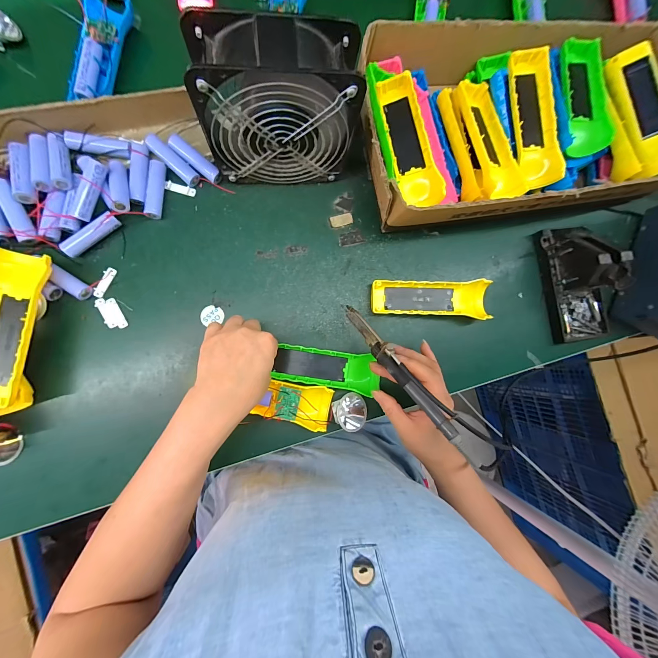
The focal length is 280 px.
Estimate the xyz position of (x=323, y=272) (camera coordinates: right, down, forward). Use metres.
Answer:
(-0.006, -0.074, 0.369)

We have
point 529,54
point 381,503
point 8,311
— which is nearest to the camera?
point 381,503

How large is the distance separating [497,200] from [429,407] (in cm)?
24.0

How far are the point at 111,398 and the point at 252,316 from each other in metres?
0.19

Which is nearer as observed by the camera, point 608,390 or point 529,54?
point 529,54

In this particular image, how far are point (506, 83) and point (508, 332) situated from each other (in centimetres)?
30.9

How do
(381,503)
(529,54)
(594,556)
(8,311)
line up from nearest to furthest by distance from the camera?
1. (381,503)
2. (8,311)
3. (529,54)
4. (594,556)

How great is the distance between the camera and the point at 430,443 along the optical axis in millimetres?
302

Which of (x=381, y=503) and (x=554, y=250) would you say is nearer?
(x=381, y=503)

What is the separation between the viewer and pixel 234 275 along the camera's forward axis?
0.36 metres

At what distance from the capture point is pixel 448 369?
0.38 meters

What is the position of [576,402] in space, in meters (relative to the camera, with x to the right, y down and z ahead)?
(0.645, 0.191, 0.732)

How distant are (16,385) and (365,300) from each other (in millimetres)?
386

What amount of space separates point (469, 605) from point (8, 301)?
48.1 centimetres

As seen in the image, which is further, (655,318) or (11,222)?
(655,318)

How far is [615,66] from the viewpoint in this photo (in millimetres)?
342

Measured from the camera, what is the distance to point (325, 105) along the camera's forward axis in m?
0.25

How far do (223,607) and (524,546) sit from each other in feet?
1.05

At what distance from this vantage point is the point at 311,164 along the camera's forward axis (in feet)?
1.08

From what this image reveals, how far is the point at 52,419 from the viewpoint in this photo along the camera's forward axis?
1.075 ft

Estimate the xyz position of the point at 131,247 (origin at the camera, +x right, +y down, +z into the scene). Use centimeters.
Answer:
(-23.9, -9.9, 34.6)

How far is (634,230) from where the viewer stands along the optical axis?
1.376ft

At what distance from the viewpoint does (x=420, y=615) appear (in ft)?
0.54
